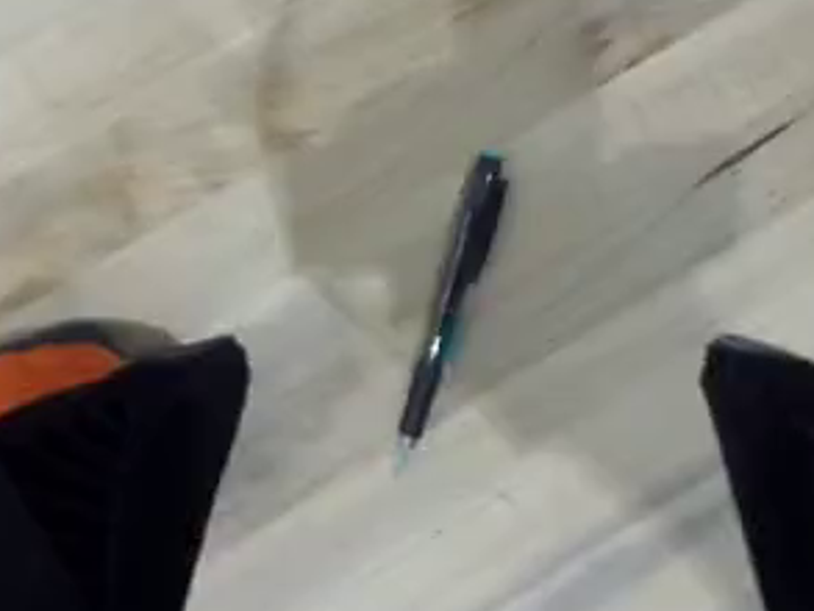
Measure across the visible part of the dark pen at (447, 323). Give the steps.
Real span: about 13.5 cm
Edge pixels: (413, 452), (494, 154)
Span in pixels = sqrt((494 - 413)^2 + (452 - 154)^2) = 309 px
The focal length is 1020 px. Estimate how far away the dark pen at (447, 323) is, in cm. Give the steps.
Distance = focal length * real span / span in pixels = 1020 * 13.5 / 309 = 44.6 cm
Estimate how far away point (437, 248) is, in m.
0.444
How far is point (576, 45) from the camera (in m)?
0.437
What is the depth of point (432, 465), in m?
0.457
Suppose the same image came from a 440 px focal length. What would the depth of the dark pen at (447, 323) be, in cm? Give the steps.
Distance = focal length * real span / span in pixels = 440 * 13.5 / 309 = 19.2 cm
